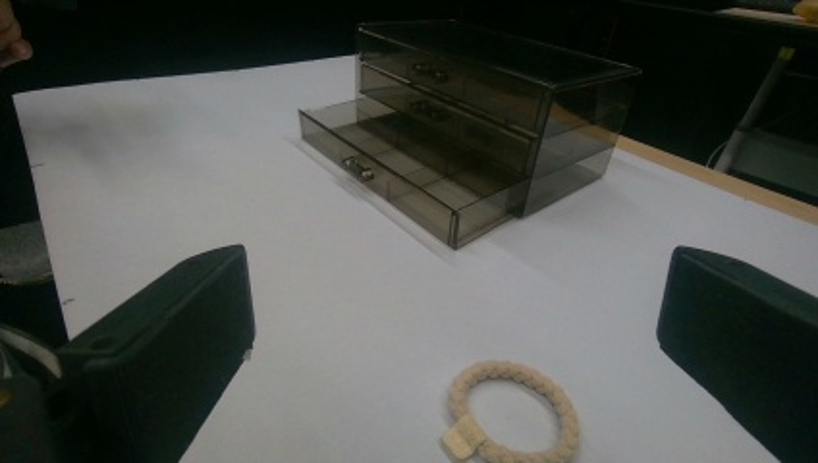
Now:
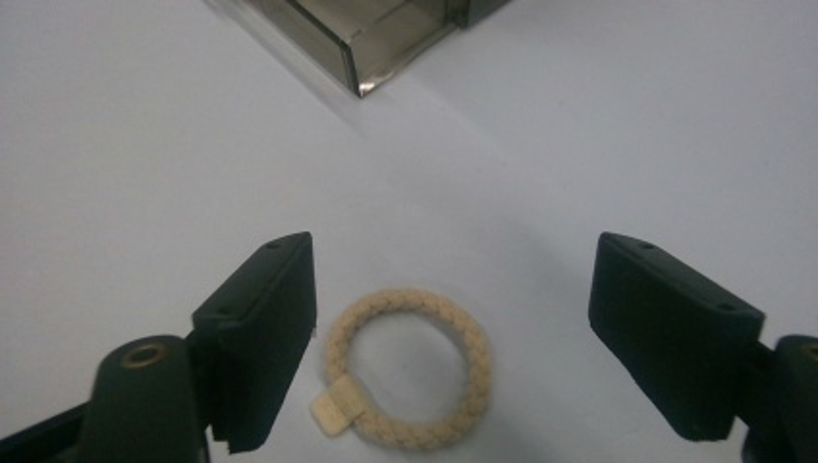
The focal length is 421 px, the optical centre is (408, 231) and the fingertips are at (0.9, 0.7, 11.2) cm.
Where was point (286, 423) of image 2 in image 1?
[420, 452]
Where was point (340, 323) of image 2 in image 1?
[462, 378]
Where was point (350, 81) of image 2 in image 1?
[451, 237]
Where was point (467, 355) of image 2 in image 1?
[558, 409]
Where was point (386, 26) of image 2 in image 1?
[477, 206]
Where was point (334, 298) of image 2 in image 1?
[452, 365]
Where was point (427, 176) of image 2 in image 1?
[507, 298]
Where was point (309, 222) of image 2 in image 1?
[426, 322]
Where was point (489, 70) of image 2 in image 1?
[539, 241]
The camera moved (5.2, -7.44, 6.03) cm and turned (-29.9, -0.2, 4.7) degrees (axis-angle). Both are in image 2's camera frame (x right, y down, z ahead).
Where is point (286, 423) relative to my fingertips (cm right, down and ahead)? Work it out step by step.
In image 1: (420, 452)
Lens distortion: small
Corrected for the turn = (420, 452) rotated by (29.9, 0.2, -4.7) degrees = (428, 213)
Shift in y = 213 - 423 = -210 px
Pixels from centre = 213 - 231 = -18 px
Depth = (focal length * move down - pixels from centre * move ahead) / shift = (421 * (-7.44) - (-18) * 6.03) / (-210) = (-3132.24 - (-108.54)) / (-210) = -3023.7 / (-210) = 14.4 cm
Right of the camera = (x - centre x) * depth / focal length = (286 - 408) * 14.4 / 421 = -4.2 cm
Down from the camera = (y - centre y) * depth / focal length = (423 - 231) * 14.4 / 421 = 6.6 cm
Offset = (right, down, depth) - fingertips = (-4.2, 6.6, 14.4) - (0.9, 0.7, 11.2) = (-5.1, 5.9, 3.2) cm
Would the fingertips close on that exact spot? no
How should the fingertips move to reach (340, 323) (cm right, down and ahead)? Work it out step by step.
In image 1: (462, 378)
Lens distortion: small
Corrected for the turn = (462, 378) rotated by (29.9, 0.2, -4.7) degrees = (464, 147)
Shift in y = 147 - 323 = -176 px
Pixels from centre = 147 - 231 = -84 px
Depth = (focal length * move down - pixels from centre * move ahead) / shift = (421 * (-7.44) - (-84) * 6.03) / (-176) = (-3132.24 - (-506.52)) / (-176) = -2625.72 / (-176) = 14.9 cm
Right of the camera = (x - centre x) * depth / focal length = (340 - 408) * 14.9 / 421 = -2.4 cm
Down from the camera = (y - centre y) * depth / focal length = (323 - 231) * 14.9 / 421 = 3.3 cm
Offset = (right, down, depth) - fingertips = (-2.4, 3.3, 14.9) - (0.9, 0.7, 11.2) = (-3.3, 2.6, 3.7) cm
Would the fingertips close on that exact spot? no
